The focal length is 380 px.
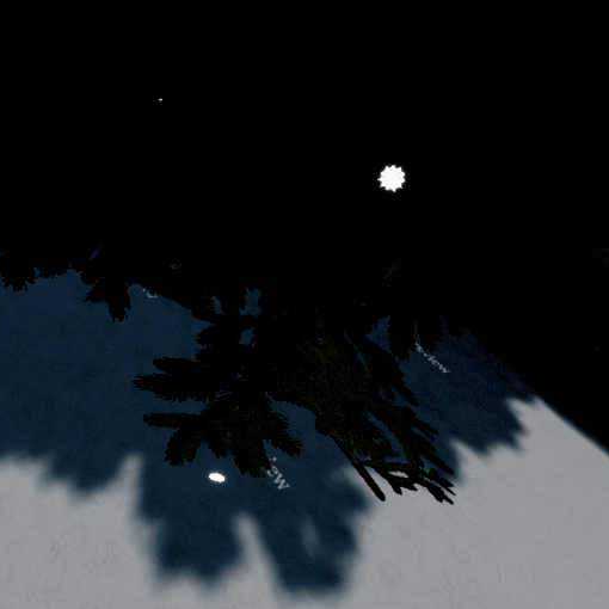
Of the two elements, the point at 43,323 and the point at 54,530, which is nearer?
the point at 54,530

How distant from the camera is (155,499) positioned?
2823mm

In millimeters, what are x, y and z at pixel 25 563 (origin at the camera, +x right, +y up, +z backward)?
(-1770, -1637, -2323)

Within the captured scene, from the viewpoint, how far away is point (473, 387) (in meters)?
4.71

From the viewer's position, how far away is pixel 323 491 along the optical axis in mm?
3241

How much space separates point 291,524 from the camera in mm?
2968

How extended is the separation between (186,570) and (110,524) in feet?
2.03

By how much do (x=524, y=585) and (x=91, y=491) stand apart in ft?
11.1

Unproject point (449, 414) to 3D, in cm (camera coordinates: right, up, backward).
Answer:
(154, -119, -426)

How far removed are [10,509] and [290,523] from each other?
1979 millimetres

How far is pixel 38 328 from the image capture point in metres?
3.61

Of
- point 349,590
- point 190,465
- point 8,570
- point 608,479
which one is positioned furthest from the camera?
point 608,479

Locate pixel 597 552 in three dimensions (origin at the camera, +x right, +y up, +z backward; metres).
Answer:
(2.51, -2.14, -3.55)

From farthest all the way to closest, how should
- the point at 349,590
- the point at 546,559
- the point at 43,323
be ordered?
the point at 43,323, the point at 546,559, the point at 349,590

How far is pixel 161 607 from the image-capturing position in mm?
2377

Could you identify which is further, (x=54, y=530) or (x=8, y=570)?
(x=54, y=530)

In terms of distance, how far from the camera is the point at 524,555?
10.9 feet

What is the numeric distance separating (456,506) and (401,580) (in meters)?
0.88

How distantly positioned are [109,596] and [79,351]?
206cm

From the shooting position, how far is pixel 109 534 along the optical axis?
257 cm

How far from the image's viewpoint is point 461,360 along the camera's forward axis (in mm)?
5028

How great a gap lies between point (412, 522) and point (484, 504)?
0.78 m
